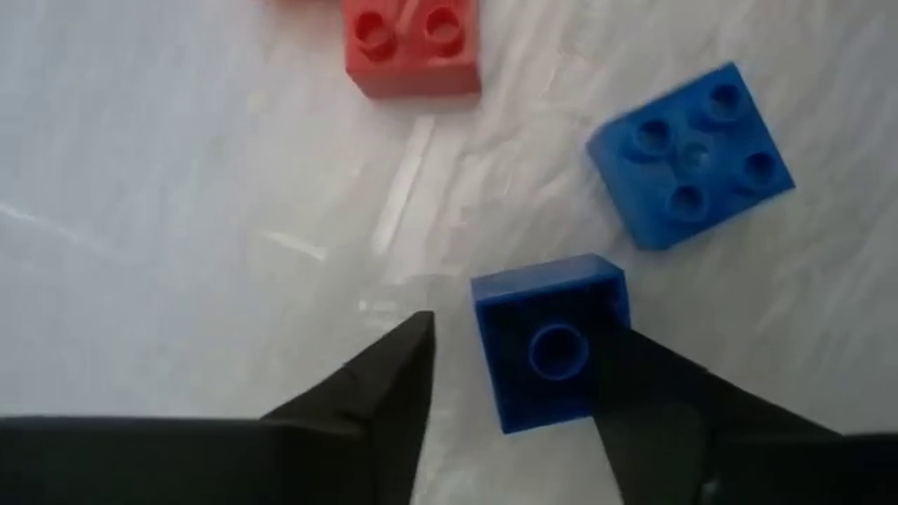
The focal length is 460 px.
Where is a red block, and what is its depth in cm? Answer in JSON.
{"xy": [414, 46], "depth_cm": 10.5}
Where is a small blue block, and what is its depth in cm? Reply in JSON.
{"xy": [550, 341], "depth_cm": 10.0}
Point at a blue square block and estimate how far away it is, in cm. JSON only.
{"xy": [691, 152], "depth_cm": 9.8}
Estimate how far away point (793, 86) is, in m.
0.119
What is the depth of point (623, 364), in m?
0.082
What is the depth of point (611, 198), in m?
0.124
